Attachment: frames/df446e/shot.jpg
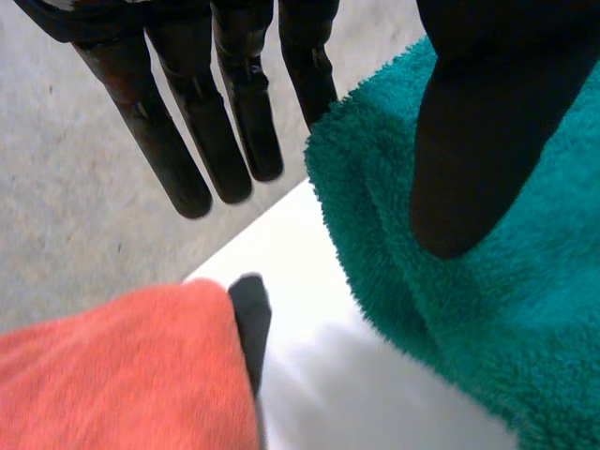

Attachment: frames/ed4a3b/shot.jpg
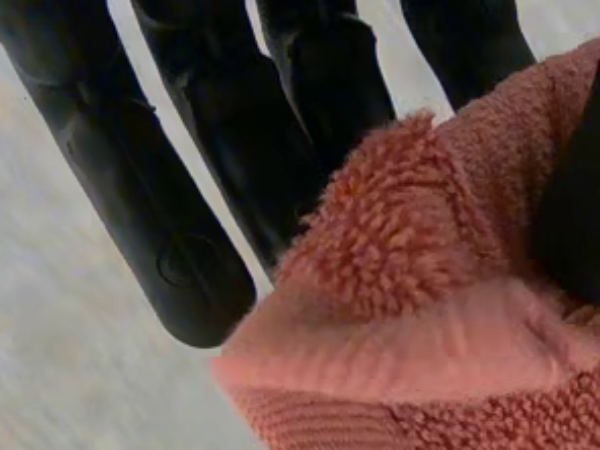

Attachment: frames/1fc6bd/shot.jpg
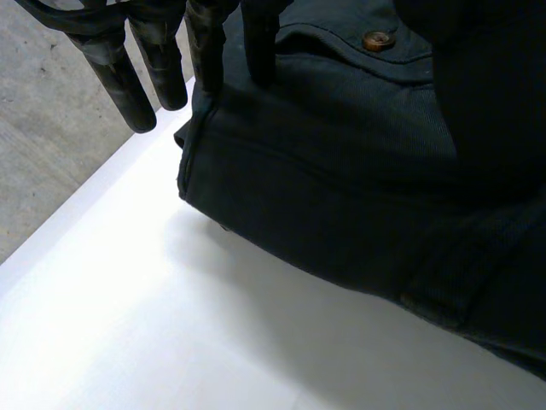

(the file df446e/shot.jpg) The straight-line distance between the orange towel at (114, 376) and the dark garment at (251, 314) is 11.2 centimetres.
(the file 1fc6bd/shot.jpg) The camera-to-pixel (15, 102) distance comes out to 47.7 centimetres.
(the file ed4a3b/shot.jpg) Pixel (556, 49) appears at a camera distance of 70.1 centimetres.
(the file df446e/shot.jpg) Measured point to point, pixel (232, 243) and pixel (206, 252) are 4.7 centimetres apart.
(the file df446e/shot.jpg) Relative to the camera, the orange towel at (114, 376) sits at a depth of 25.0 centimetres.
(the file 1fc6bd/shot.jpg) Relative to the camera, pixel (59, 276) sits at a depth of 28.2 centimetres.
